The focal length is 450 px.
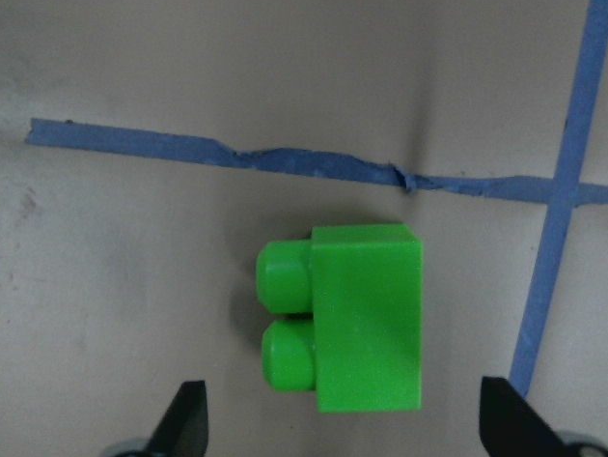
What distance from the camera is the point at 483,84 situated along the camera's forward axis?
166mm

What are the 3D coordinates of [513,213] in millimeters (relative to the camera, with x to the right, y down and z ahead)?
(84, -6, 176)

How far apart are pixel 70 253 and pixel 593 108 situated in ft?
0.70

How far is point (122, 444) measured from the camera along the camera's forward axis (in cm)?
20.4

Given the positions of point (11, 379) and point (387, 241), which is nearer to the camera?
point (387, 241)

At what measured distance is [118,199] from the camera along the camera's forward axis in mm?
181

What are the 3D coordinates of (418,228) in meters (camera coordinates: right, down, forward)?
(0.046, 0.000, 0.179)

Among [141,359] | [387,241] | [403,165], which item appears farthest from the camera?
[141,359]

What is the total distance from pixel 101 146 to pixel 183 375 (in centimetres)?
10.2

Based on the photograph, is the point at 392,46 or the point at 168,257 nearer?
the point at 392,46

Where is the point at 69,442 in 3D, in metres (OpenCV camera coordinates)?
(-0.107, 0.097, 0.205)

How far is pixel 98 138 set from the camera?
175 millimetres

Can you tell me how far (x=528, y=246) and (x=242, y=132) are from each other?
12.3 cm

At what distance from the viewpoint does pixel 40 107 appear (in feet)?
0.57

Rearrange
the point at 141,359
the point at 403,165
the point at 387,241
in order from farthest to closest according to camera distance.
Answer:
the point at 141,359, the point at 403,165, the point at 387,241

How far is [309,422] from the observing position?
0.653 ft

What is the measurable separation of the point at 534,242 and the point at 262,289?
111mm

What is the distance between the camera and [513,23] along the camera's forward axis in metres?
0.16

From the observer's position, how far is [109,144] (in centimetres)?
17.6

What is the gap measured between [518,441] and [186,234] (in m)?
0.14

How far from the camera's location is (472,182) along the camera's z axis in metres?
0.17
